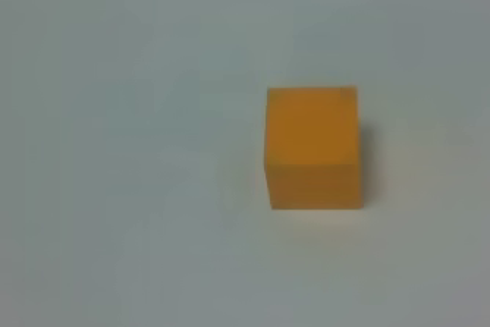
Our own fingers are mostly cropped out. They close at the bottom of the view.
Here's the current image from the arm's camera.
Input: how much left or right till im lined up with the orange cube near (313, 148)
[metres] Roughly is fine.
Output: right 0.05m
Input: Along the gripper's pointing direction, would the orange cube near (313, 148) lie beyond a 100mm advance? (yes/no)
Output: yes
